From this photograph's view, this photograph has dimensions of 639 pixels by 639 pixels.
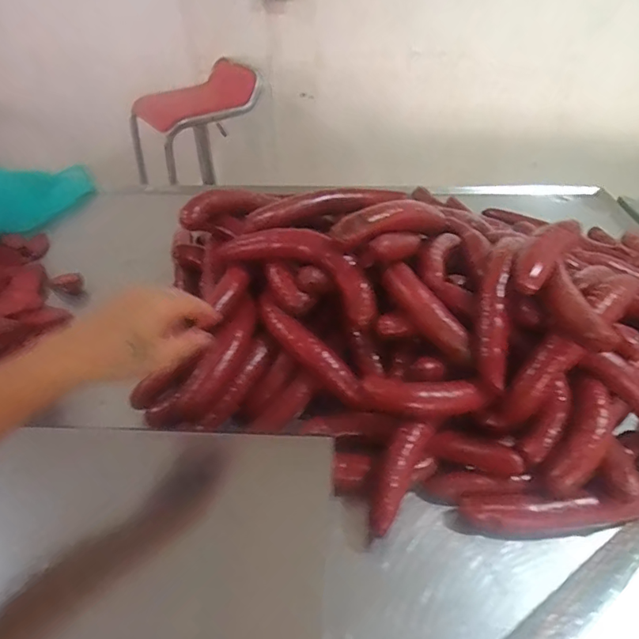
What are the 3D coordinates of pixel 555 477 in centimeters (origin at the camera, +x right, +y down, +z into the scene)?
(24.7, 16.5, 49.9)

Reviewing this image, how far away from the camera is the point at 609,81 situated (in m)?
2.10

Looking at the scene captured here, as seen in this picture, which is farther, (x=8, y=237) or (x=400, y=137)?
(x=400, y=137)

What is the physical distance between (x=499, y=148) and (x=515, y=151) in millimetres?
79

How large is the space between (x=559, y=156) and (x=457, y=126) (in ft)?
1.75

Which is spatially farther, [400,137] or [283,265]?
[400,137]

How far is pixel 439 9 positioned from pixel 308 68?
587mm

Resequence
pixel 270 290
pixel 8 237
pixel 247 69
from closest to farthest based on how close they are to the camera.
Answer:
1. pixel 270 290
2. pixel 8 237
3. pixel 247 69

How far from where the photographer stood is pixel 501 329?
540mm

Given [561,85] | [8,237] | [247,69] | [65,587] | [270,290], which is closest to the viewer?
[65,587]

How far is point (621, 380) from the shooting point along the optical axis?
1.745 ft

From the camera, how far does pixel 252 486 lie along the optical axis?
57.0 cm

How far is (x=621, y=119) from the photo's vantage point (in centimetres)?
218.8

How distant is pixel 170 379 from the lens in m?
0.61

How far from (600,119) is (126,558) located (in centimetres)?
254.4

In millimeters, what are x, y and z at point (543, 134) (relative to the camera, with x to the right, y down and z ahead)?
(1058, -875, 2253)

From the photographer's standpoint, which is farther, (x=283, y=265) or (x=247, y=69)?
(x=247, y=69)

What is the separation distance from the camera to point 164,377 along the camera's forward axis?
611mm

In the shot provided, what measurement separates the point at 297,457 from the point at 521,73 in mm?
2173

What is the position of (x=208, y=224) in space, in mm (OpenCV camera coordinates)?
(-169, -145, 725)

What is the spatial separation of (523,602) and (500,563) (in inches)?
1.51

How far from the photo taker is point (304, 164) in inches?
92.18

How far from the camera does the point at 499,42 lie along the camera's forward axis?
204.6 cm
